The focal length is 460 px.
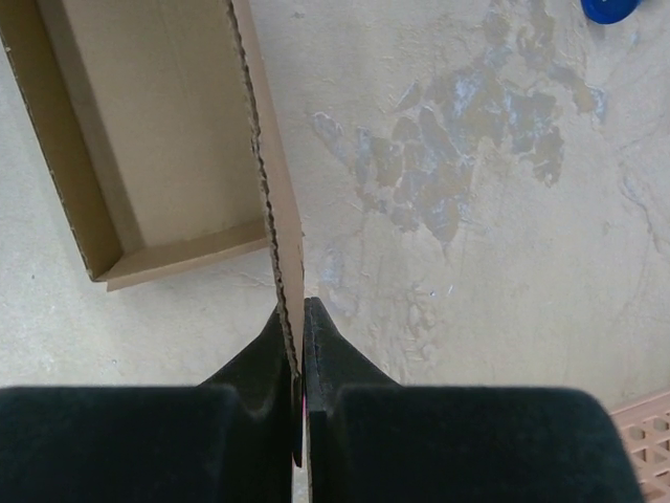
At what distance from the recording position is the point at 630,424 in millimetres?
336

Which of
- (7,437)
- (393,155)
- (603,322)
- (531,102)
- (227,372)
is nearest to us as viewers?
(7,437)

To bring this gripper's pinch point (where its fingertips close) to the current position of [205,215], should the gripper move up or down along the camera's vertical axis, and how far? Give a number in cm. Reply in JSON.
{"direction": "up", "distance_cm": 3.7}

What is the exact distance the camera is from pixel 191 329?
0.250m

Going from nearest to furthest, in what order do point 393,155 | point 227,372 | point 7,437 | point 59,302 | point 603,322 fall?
point 7,437, point 227,372, point 59,302, point 393,155, point 603,322

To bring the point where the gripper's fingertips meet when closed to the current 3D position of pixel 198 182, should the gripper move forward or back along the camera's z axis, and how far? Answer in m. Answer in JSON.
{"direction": "forward", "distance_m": 0.089}

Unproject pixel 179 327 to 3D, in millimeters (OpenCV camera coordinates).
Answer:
(-87, 42, 248)

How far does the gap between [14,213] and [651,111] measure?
1.312 feet

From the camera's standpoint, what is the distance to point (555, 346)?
0.329 m

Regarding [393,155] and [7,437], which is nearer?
[7,437]

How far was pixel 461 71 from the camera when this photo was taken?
278 millimetres

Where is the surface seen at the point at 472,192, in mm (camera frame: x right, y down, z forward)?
(86, -37, 292)

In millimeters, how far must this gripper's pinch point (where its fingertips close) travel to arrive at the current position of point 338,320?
130

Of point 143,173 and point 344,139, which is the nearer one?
point 143,173

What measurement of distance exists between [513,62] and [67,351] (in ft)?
1.014

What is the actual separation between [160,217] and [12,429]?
0.218m

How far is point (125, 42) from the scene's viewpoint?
8.63 inches

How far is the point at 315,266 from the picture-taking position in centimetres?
26.7

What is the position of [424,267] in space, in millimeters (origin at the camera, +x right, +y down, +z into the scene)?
(55, 10, 289)

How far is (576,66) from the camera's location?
0.302 m

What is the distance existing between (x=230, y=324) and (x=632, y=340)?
11.70 inches

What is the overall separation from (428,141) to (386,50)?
5.8 cm

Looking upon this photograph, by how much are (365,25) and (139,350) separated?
220mm

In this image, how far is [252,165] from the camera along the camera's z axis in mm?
244

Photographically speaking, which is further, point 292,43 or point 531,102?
point 531,102

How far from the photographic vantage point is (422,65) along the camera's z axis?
270mm

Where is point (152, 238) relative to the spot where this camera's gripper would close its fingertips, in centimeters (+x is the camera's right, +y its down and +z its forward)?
(-8.5, -2.5, 8.6)
